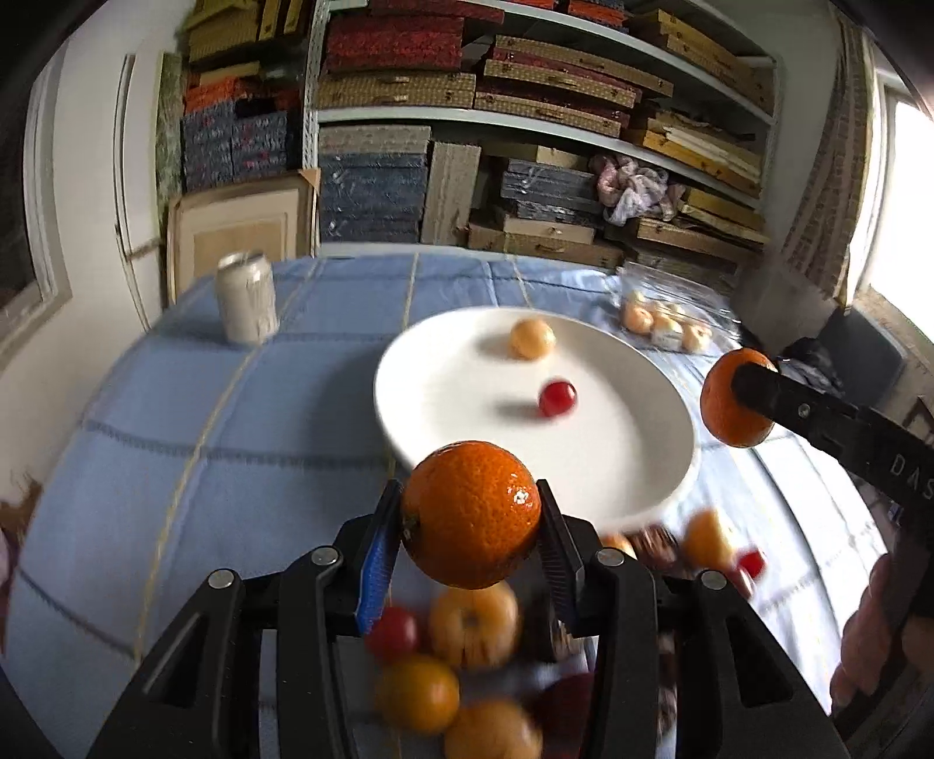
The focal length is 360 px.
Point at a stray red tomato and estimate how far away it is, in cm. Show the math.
Position in the image: (559, 396)
Endpoints: (539, 402), (576, 392)
Span in pixels = √((576 − 539)² + (402 − 392)²) = 38 px
Actual span ≈ 3.0 cm
Depth = focal length × actual span ÷ span in pixels = 360 × 3.0 ÷ 38 = 28.4 cm
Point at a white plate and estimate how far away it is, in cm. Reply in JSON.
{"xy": [620, 457], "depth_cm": 25.9}
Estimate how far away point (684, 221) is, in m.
1.085
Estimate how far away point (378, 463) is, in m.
0.239
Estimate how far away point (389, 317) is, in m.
0.393
